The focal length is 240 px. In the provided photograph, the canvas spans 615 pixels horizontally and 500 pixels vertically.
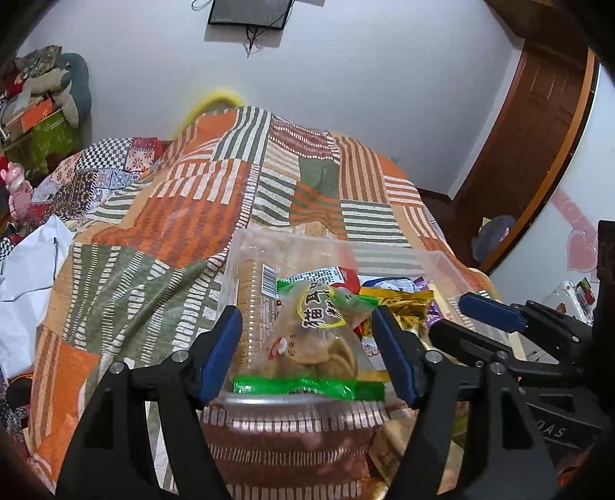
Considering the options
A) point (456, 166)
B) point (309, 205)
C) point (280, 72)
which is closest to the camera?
point (309, 205)

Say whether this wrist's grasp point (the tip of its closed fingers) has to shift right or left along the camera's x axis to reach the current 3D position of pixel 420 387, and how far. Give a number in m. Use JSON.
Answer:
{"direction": "right", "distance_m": 0.038}

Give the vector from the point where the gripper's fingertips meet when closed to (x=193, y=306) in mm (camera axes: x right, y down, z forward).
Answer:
(-109, 21, 72)

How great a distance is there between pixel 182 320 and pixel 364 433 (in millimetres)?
189

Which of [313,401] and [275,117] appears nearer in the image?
[313,401]

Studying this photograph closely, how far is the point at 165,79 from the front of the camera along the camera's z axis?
87.3 centimetres

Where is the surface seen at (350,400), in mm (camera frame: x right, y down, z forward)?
(22, 80, 105)

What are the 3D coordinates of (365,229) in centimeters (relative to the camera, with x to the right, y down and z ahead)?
(11.4, -3.7, 46.0)

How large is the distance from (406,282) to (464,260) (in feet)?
5.36

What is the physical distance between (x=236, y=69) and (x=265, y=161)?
1.02m

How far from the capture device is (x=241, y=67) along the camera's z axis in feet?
3.20

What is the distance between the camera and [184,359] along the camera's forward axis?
70mm

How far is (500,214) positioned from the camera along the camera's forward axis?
1465mm

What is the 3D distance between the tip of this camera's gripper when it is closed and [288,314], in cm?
1.7

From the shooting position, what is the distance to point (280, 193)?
433 millimetres

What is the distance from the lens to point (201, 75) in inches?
36.94

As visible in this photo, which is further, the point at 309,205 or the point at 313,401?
the point at 309,205

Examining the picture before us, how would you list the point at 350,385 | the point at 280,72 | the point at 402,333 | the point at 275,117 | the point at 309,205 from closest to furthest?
the point at 402,333 < the point at 350,385 < the point at 309,205 < the point at 275,117 < the point at 280,72

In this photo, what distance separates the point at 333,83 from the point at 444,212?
4.950 feet

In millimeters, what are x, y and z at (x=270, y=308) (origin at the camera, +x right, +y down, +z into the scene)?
(-29, 46, 177)

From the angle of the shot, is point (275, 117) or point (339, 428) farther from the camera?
point (275, 117)

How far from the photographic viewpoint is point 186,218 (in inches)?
12.53

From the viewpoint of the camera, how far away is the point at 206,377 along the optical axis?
68 millimetres

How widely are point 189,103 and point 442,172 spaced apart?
2.11m

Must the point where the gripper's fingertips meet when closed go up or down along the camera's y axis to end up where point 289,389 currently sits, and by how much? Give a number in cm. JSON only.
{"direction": "down", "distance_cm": 3.9}

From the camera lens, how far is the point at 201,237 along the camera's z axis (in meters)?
0.29

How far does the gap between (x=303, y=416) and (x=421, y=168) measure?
6.813 feet
